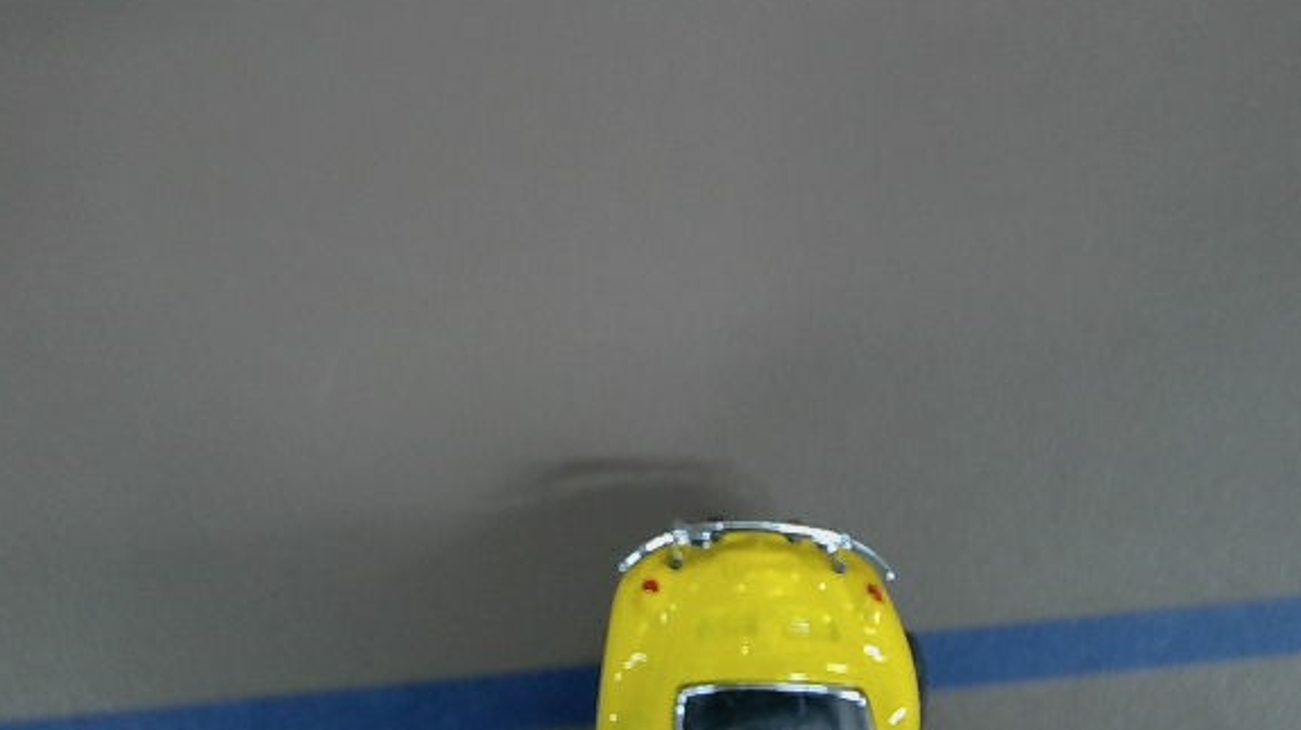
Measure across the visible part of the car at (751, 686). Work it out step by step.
Actual size ≈ 4.0 cm
Endpoints: (601, 686), (921, 686)
Size in pixels = 921 - 601 = 320 px
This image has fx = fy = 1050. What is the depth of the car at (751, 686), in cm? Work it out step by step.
Depth = focal length * actual size / size in pixels = 1050 * 4.0 / 320 = 13.1 cm
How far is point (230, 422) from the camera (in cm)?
18.0
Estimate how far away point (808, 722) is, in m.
0.121
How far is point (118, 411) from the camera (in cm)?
17.9
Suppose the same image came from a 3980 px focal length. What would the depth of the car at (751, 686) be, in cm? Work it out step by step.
Depth = focal length * actual size / size in pixels = 3980 * 4.0 / 320 = 49.8 cm
